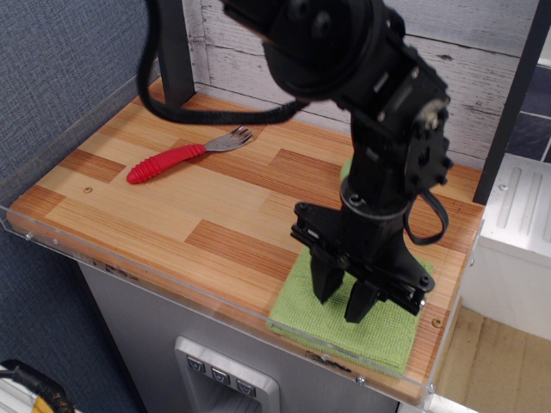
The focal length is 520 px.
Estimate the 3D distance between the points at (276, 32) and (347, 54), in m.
0.031
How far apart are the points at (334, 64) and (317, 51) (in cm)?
0.8
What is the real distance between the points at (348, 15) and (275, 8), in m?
0.033
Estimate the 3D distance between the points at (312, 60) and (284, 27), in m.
0.020
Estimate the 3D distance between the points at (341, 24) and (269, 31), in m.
0.032
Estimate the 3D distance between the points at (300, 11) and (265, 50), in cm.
3.6
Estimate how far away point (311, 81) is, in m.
0.193
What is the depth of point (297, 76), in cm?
19.0
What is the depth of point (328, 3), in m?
0.173
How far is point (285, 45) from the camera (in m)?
0.171
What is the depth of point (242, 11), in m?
0.169
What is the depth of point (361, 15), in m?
0.180
